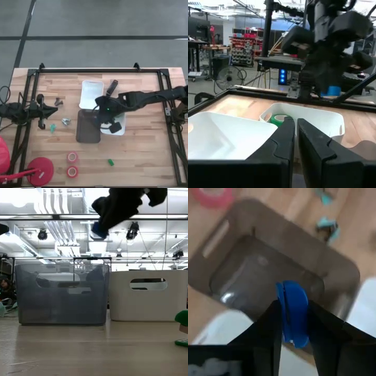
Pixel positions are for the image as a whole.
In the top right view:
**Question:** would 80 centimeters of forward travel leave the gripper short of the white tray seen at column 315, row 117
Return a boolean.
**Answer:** False

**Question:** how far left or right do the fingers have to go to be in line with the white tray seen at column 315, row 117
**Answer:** To line the gripper up with the white tray seen at column 315, row 117, it needs to move 90 millimeters right.

